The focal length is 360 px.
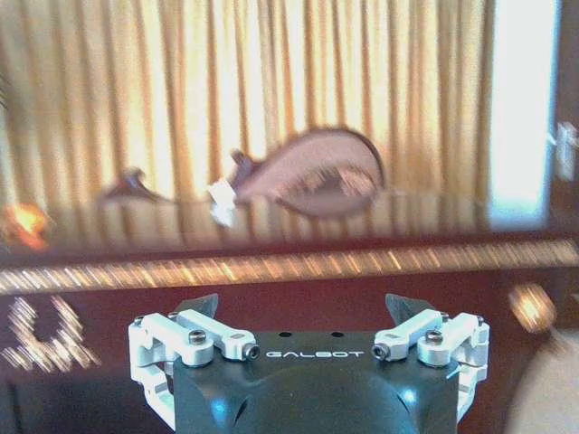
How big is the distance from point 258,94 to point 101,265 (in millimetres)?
1971

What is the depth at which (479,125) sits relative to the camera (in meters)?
2.225

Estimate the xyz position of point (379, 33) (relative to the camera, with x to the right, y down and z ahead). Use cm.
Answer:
(57.0, -113.1, 213.8)

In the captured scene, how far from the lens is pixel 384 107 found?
7.234ft

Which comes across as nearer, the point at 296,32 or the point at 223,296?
the point at 223,296

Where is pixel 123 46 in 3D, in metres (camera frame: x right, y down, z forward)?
(-0.971, -1.039, 2.104)

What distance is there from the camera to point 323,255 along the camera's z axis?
0.380 metres

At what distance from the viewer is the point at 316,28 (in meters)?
2.136

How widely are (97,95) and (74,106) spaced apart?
15.5 cm

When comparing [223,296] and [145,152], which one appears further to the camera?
[145,152]

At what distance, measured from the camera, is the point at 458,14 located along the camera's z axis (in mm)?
2136

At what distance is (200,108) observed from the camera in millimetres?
2188

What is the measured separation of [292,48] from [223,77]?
458mm

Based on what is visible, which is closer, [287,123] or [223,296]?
[223,296]

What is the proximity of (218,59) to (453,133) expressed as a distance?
1.538 m

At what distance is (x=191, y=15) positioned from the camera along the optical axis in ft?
6.876

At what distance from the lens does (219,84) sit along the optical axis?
7.125 ft

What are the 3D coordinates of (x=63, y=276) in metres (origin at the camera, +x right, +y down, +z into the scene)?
(-0.239, 0.061, 0.378)

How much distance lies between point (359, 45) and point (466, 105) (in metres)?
0.769

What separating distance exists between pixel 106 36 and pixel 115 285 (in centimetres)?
225.3

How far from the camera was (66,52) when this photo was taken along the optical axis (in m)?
2.086
